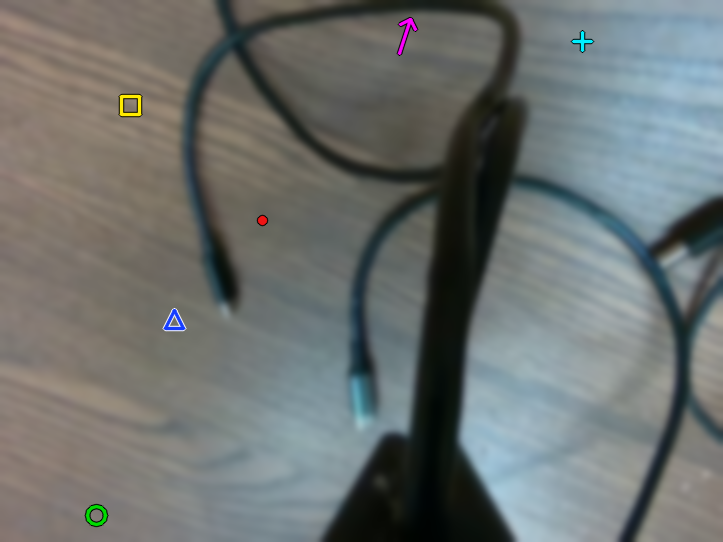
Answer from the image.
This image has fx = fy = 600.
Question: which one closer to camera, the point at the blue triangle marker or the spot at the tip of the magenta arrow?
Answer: The spot at the tip of the magenta arrow

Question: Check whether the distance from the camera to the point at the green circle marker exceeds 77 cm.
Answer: No

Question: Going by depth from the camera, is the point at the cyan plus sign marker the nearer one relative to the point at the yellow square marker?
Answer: Yes

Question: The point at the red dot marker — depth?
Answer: Approx. 26.9 cm

